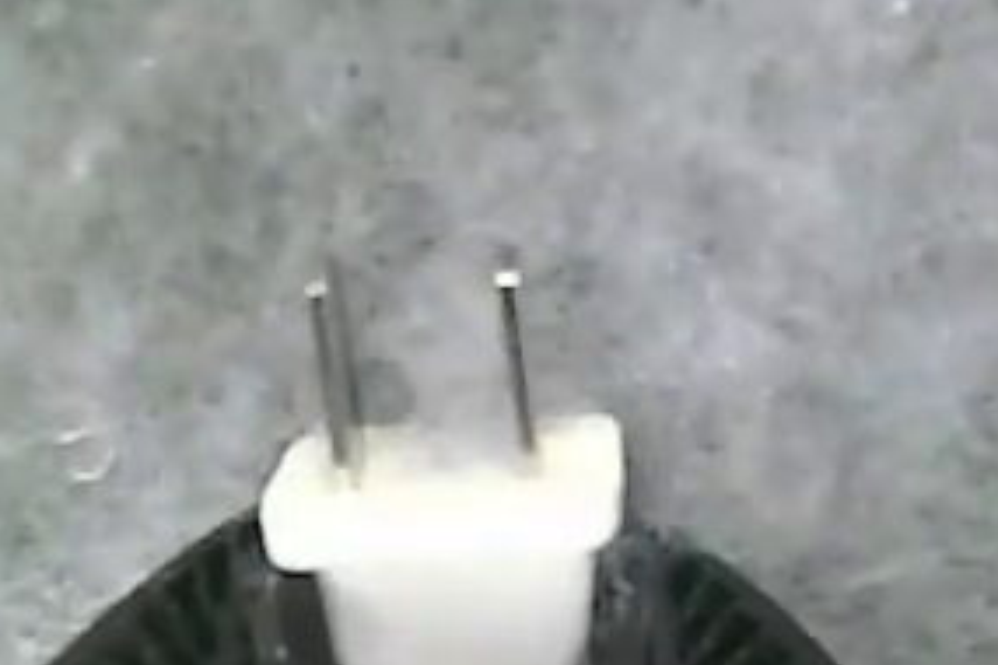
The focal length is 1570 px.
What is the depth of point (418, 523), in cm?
10.7
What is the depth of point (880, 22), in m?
0.11
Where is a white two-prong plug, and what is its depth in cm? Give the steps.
Pixel: (446, 554)
Opposite edges: (278, 566), (589, 615)
Size in the image = sqrt((589 - 278)**2 + (615 - 566)**2) = 315 px
Actual size ~ 2.2 cm
Distance = focal length * actual size / size in the image = 1570 * 2.2 / 315 = 11.0 cm
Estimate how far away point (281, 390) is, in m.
0.11
